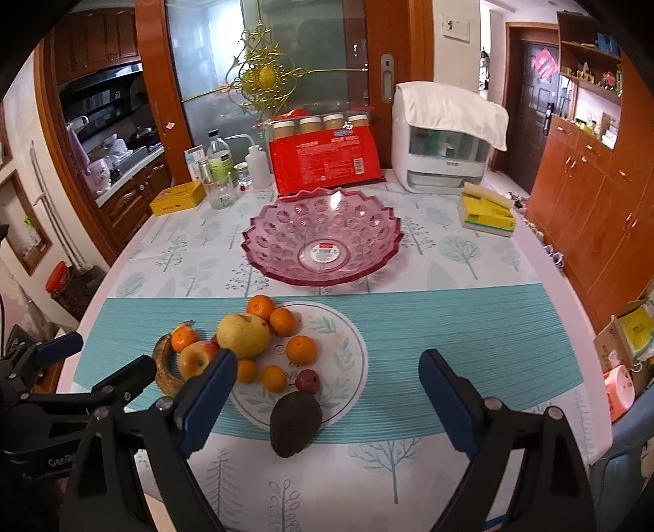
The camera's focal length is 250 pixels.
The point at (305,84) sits 56.6 centimeters from the camera.
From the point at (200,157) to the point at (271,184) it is 28.7 centimeters.
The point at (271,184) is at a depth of 69.3 centimeters.
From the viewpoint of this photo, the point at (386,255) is 35.9 centimeters away.
